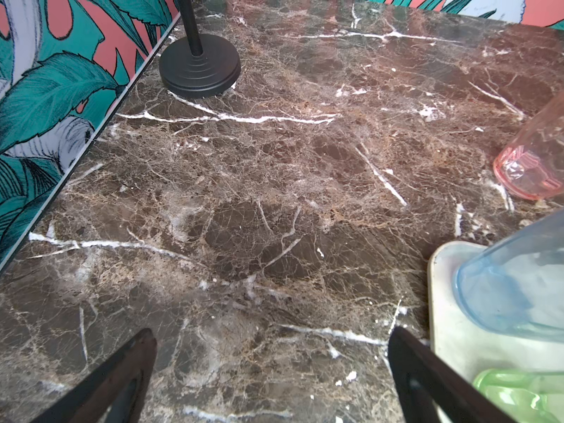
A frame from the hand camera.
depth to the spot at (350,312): 0.22 metres
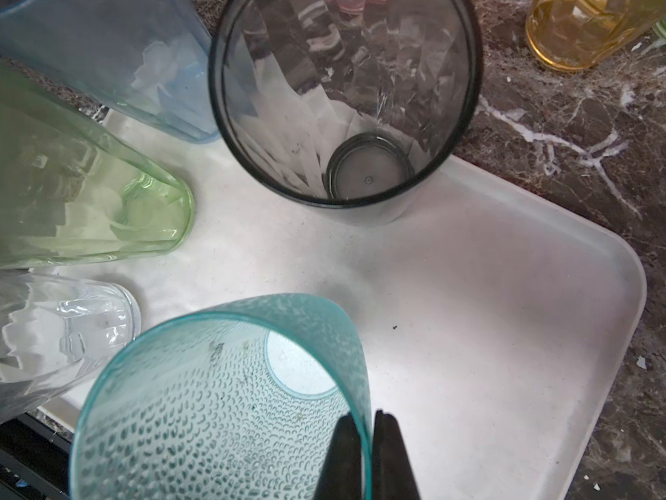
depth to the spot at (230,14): 0.11 metres
